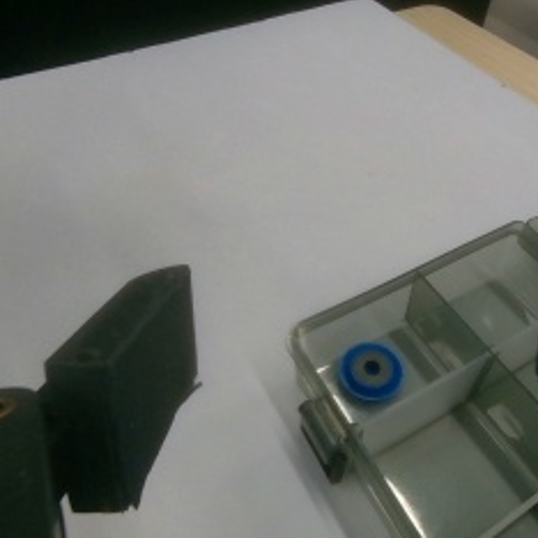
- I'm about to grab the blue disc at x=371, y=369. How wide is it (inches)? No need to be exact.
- 1 inch
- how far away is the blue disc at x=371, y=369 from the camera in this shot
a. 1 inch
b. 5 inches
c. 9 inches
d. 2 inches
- c
